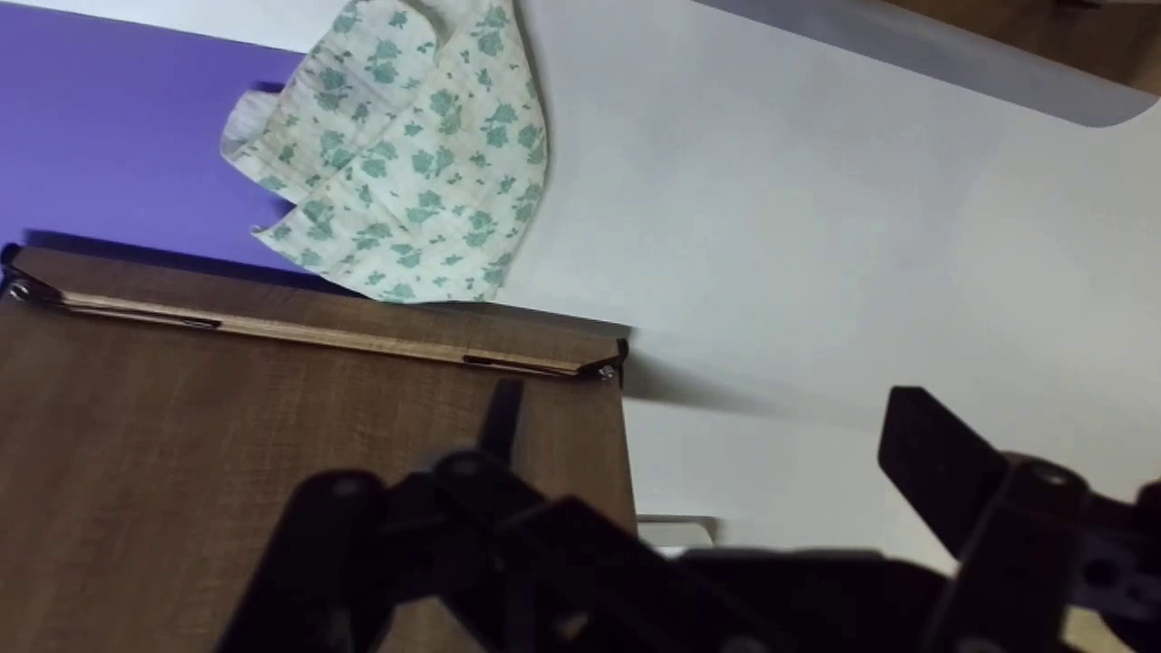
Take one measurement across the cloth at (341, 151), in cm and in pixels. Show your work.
Physical span ≈ 19.3 cm
Edges: (221, 151), (546, 151)
Span in pixels = 546 - 221 = 325 px
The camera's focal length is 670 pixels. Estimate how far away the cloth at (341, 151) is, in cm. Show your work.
Distance = focal length × physical span / span in pixels = 670 × 19.3 / 325 = 39.8 cm
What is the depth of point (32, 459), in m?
0.352
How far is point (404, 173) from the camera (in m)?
0.413
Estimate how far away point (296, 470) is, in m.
0.392
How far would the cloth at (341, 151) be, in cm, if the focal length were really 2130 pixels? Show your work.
Distance = focal length × physical span / span in pixels = 2130 × 19.3 / 325 = 126.5 cm
